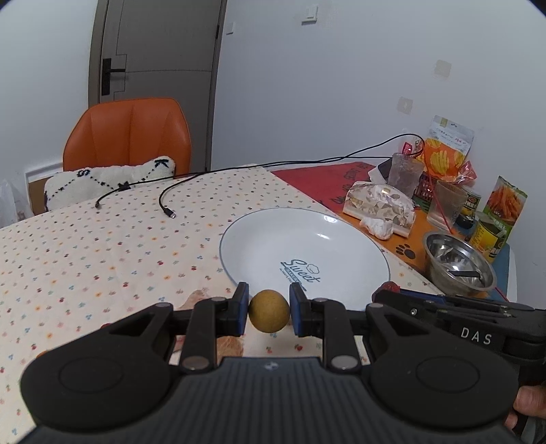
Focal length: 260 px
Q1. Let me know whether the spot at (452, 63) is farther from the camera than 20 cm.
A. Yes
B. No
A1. A.

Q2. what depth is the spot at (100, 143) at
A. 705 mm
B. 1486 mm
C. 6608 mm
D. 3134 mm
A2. A.

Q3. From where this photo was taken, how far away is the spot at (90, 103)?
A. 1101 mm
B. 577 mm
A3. A.

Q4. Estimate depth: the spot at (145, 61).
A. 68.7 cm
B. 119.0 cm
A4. B.

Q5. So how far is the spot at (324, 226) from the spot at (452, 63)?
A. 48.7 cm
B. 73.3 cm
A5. B.

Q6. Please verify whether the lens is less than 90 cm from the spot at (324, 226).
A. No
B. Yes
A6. B.

